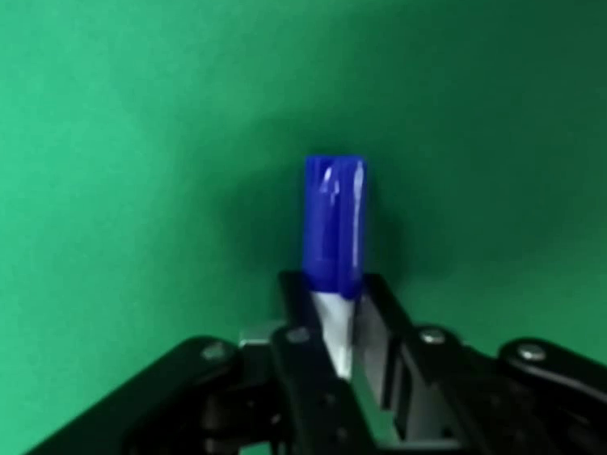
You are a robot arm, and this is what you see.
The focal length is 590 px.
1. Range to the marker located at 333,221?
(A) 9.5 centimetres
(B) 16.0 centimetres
(B) 16.0 centimetres
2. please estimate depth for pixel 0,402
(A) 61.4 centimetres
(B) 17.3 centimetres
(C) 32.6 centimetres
(B) 17.3 centimetres
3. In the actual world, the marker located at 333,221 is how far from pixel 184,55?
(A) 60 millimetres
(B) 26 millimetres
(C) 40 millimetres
(A) 60 millimetres
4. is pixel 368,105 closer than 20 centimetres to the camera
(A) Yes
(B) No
(A) Yes
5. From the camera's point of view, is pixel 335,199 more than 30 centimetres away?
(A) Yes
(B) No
(B) No
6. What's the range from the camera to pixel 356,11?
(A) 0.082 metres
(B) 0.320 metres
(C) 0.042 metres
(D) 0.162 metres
(D) 0.162 metres
